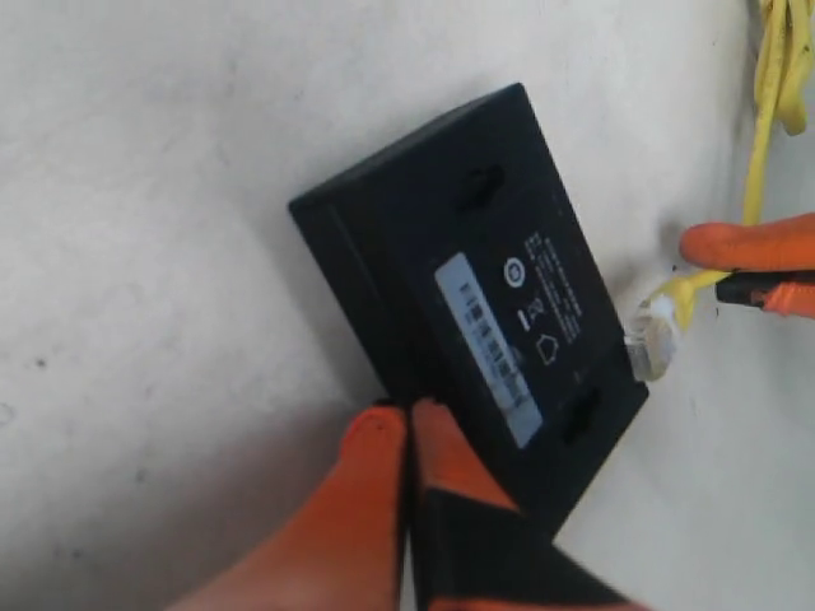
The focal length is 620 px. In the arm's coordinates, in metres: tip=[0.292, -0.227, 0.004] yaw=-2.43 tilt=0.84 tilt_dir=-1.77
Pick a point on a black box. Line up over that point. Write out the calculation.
Black box: at (451, 251)
Going straight down, the gripper lands at: (414, 444)
Gap right in the picture ≈ -0.006 m, after correcting for the viewing angle (in raw pixels, the point is right of the landing spot)
Gap up in the picture ≈ 0.034 m
Picture right, in the arm's axes = (cos(yaw), sin(yaw)) = (cos(-2.43), sin(-2.43)) = (-0.757, -0.653)
Picture up, in the arm's axes = (-sin(yaw), cos(yaw)) = (0.653, -0.757)
Move = gap right * picture right + gap up * picture up = -0.006 * (-0.757, -0.653) + 0.034 * (0.653, -0.757) = (0.027, -0.022) m
Target = tip + move = (0.292, -0.227) + (0.027, -0.022) = (0.319, -0.249) m
Length of the move = sqrt(0.027^2 + (-0.022)^2) = 0.035 m
Lined up before the move (within 0.02 m)? 0.035 >= 0.02, so no
